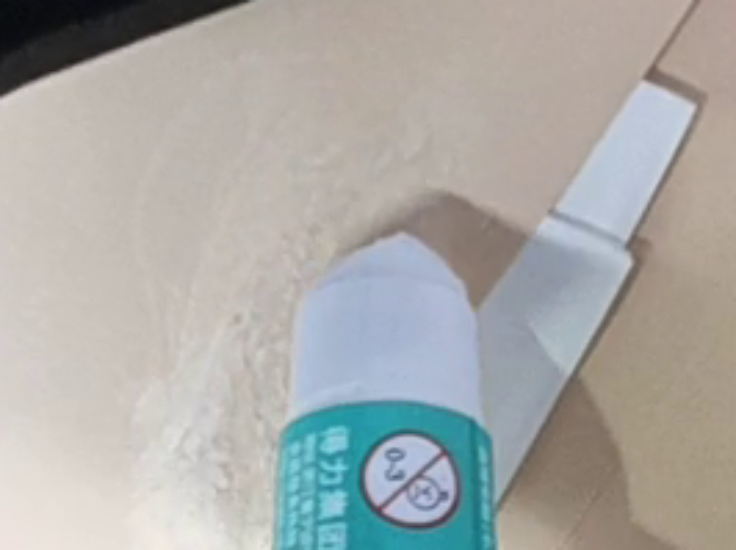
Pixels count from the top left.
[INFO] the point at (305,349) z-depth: 10.1 cm
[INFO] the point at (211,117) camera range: 11.7 cm
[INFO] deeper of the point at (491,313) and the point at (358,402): The point at (491,313)
